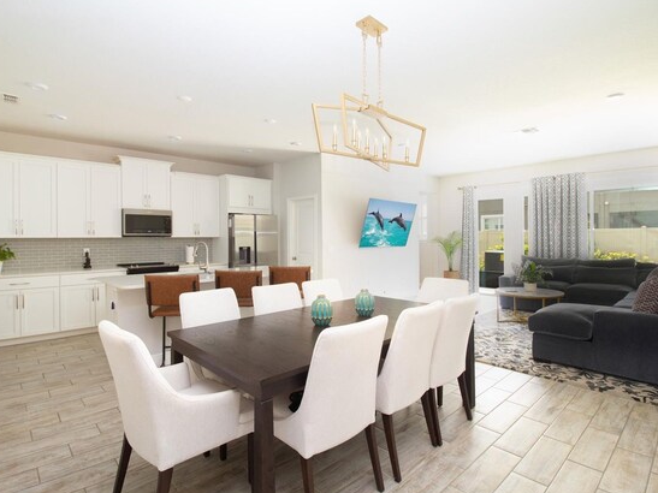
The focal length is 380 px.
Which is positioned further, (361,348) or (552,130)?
(552,130)

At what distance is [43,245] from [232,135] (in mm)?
3075

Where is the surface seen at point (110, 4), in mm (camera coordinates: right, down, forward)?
(-1322, -1460, 2204)

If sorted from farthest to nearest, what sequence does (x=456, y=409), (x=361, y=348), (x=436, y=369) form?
(x=456, y=409)
(x=436, y=369)
(x=361, y=348)

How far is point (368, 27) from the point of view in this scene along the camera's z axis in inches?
94.1

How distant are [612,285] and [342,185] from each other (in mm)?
4436

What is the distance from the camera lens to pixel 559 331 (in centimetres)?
374

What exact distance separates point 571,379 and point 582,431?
1011 mm

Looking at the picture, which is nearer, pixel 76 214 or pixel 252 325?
pixel 252 325

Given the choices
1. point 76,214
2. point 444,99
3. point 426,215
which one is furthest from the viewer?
point 426,215

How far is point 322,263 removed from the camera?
19.9ft

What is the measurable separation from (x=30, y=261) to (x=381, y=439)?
5.19 m

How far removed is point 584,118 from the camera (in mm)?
4553

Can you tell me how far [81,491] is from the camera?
1904mm

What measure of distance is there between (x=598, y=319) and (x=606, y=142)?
3.54m

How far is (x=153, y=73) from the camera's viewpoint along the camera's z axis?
311cm

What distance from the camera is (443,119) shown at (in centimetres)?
448

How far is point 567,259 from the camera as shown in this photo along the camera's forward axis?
6.76 m

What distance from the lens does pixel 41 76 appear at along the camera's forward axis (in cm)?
309

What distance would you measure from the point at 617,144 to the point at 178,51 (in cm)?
637

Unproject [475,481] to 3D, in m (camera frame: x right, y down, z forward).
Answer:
(0.78, 1.25, 2.05)

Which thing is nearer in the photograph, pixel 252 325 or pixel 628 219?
pixel 252 325

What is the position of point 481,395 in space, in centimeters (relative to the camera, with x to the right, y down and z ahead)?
(125, 122, 316)
